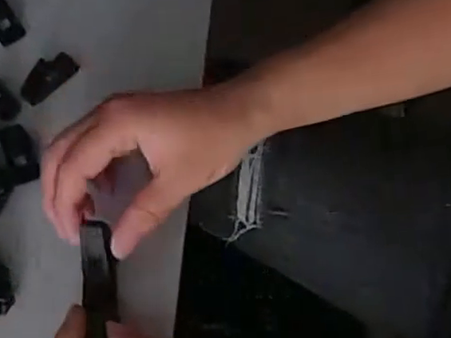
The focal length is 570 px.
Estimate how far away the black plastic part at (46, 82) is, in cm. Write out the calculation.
Opposite edges: (21, 96), (71, 56)
Actual size ~ 4.3 cm
Size in the image = sqrt((71 - 21)**2 + (96 - 56)**2) = 64 px
Depth = focal length * actual size / size in the image = 570 * 4.3 / 64 = 38.3 cm
